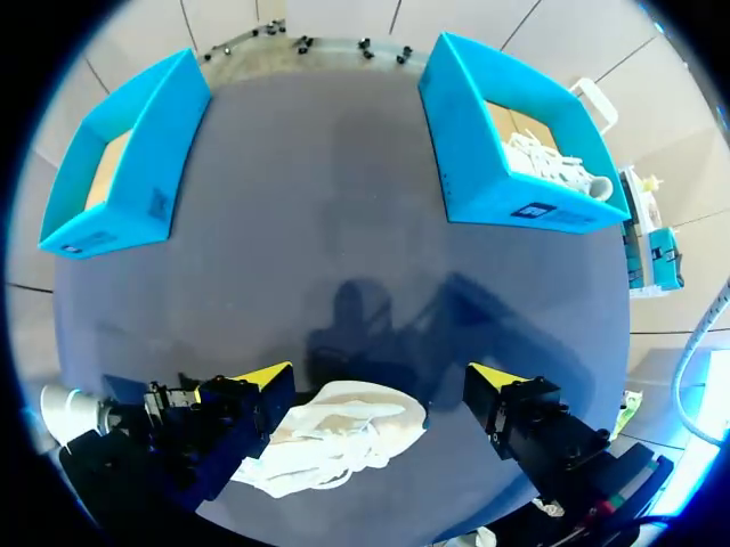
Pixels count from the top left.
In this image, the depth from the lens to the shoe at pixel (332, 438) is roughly 0.18 m.
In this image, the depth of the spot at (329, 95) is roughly 0.31 m.
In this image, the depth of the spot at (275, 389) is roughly 0.08 m.
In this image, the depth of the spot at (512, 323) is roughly 0.33 m.
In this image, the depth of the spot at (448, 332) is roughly 0.30 m.
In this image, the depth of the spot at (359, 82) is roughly 0.32 m.
